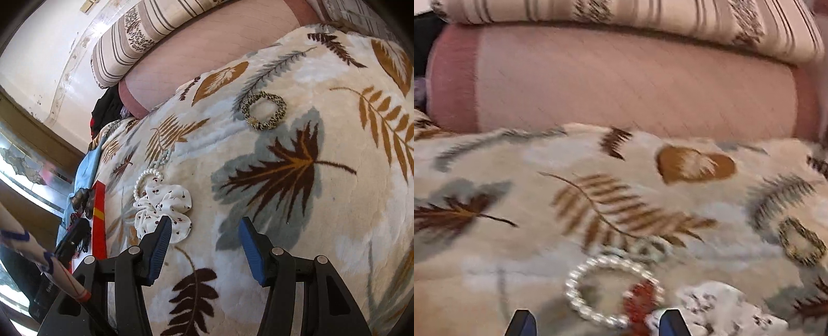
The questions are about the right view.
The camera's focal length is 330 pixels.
the pink bolster at <617, 81> distance from viewpoint: 0.55 metres
closest to lens, the white spotted scrunchie at <731, 330> or the leaf-patterned blanket at <504, 281>: the white spotted scrunchie
the spot at pixel <449, 335> depth: 0.17 metres
the spot at pixel <806, 308> depth: 0.24 metres
